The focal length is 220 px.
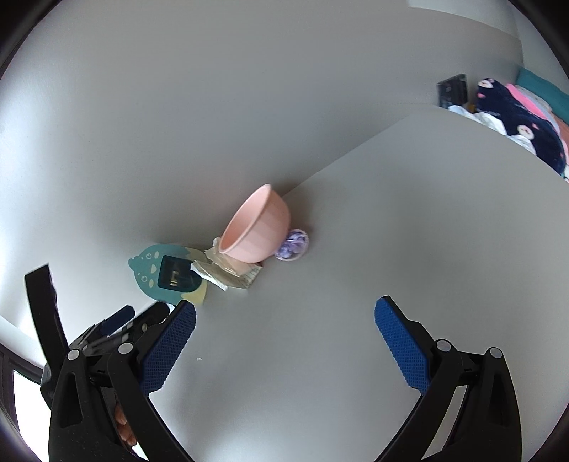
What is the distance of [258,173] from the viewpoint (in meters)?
0.275

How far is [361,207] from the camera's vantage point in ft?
0.792

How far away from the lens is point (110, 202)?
0.661ft

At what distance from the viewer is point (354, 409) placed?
0.130 m

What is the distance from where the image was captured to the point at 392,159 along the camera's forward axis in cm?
26.4

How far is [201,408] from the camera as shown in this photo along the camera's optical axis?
17.0 centimetres

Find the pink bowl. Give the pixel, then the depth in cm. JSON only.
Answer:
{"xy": [258, 227], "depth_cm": 20.7}

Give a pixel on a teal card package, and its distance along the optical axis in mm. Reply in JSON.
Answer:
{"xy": [167, 274], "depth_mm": 247}

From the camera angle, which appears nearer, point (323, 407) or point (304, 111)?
point (323, 407)

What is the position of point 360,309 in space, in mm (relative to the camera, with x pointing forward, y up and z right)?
(179, -61, 68)

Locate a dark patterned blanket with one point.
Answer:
(516, 117)

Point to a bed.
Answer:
(541,96)

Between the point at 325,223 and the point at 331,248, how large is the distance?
3.6 centimetres

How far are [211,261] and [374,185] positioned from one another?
0.767ft

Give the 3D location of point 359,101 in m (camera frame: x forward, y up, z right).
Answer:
(0.262, 0.204, 0.110)

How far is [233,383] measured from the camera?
17.9 centimetres

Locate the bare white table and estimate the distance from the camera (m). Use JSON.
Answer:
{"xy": [391, 249], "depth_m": 0.198}

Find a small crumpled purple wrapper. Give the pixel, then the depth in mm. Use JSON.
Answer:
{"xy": [295, 245], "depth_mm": 237}

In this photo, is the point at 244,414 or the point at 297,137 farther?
the point at 297,137

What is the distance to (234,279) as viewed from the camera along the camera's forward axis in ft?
0.779

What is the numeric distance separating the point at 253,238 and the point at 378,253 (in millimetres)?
124
